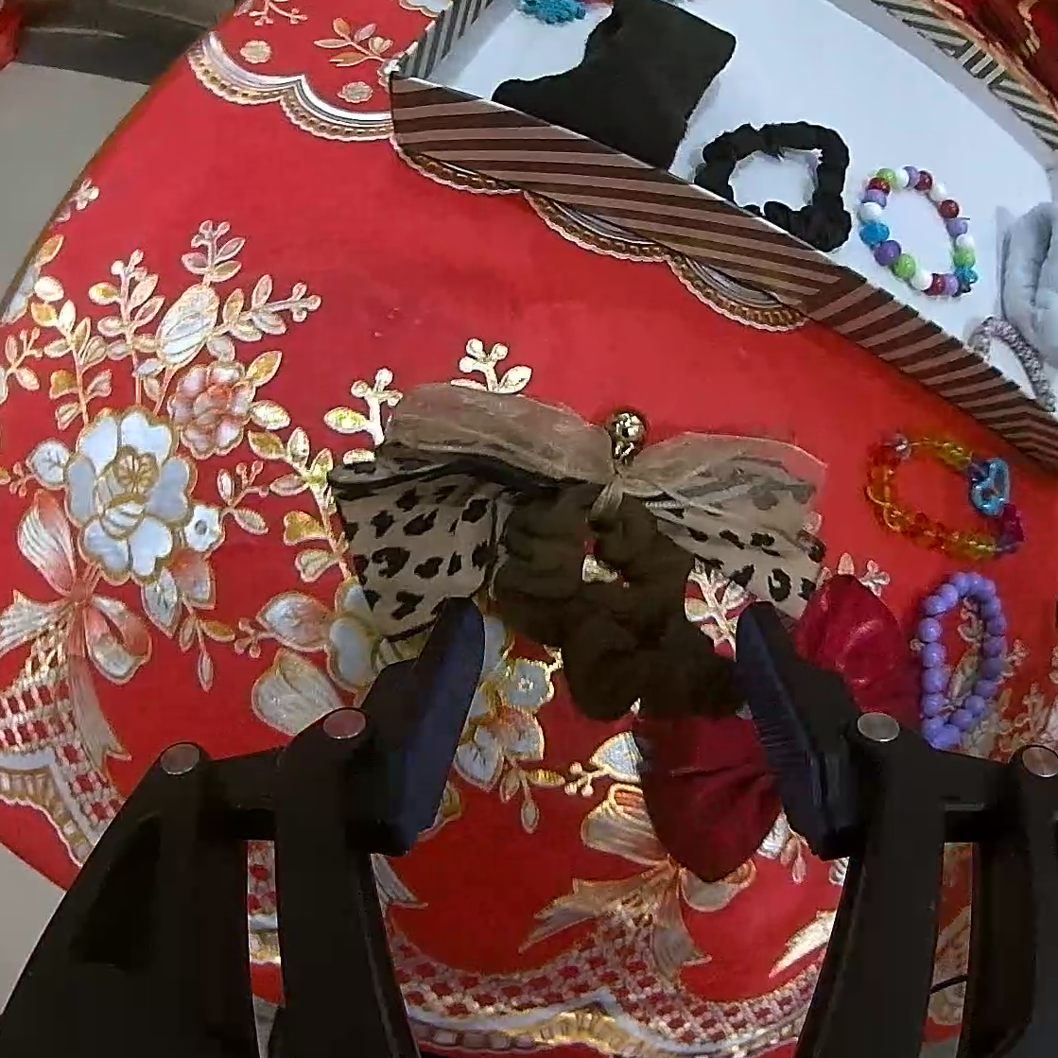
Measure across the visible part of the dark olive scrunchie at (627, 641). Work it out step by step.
True span ≈ 5.2 cm
Opposite edges: (563, 491), (637, 699)
Span in pixels = √((637 - 563)² + (699 - 491)²) = 221 px
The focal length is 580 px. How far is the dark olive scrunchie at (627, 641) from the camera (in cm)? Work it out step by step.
Distance from the camera = focal length × true span / span in pixels = 580 × 5.2 / 221 = 13.6 cm
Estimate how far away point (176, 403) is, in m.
0.136
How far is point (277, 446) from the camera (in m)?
0.144
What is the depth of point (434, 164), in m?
0.165
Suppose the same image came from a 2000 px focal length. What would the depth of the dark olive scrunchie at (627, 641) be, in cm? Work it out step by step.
Distance from the camera = focal length × true span / span in pixels = 2000 × 5.2 / 221 = 47.1 cm
